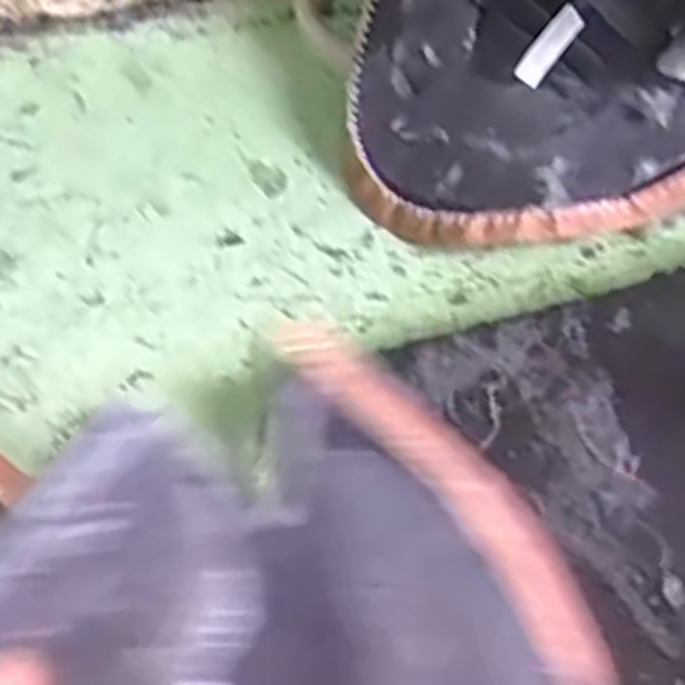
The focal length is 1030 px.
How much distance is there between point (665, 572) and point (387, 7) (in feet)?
1.046

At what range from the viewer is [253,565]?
0.296 meters

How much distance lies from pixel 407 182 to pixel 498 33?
0.100 meters

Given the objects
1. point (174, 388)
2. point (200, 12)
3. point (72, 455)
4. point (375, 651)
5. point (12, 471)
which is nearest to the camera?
point (72, 455)

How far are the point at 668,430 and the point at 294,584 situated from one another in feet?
0.646

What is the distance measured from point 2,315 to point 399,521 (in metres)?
0.250

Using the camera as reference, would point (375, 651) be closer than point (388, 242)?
Yes

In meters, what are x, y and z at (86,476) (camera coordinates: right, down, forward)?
(-0.067, 0.035, 0.274)

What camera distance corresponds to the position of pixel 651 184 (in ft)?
1.697

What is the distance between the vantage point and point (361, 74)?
531 mm

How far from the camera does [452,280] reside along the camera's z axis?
0.499 meters

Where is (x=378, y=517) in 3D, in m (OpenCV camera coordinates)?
(0.012, 0.055, 0.328)

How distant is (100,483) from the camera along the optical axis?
275 mm

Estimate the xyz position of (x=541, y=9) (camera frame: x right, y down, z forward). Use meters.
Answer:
(0.106, -0.177, 0.536)

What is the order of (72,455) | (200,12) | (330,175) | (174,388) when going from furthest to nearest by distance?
1. (200,12)
2. (330,175)
3. (174,388)
4. (72,455)

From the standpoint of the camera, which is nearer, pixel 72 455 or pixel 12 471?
pixel 72 455

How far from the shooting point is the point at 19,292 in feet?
1.626

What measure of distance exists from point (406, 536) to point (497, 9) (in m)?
0.323

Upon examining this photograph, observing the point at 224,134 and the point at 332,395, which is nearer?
the point at 332,395

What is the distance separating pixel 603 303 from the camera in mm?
460

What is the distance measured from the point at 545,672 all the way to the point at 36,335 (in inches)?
11.10

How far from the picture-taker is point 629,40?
0.533 meters

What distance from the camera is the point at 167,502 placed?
0.286 meters
